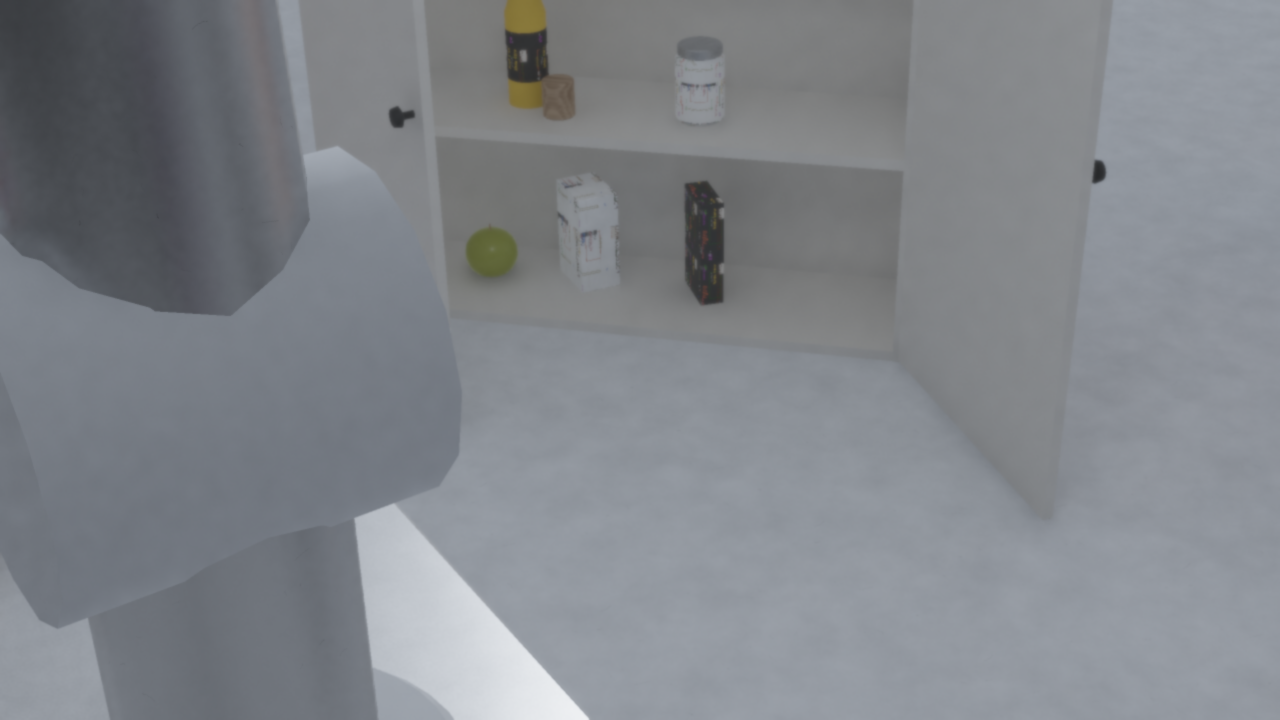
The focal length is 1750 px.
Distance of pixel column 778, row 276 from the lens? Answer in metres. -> About 2.72m.
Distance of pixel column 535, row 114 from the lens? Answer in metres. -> About 2.53m.
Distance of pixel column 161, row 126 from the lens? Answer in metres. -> About 0.37m.
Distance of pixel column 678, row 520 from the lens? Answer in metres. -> About 2.18m.
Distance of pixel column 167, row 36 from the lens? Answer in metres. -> About 0.37m.
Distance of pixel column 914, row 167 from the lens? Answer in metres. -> About 2.35m.
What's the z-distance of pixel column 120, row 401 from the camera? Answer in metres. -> Depth: 0.38m.
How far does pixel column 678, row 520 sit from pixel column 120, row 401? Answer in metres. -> About 1.82m, straight-line.
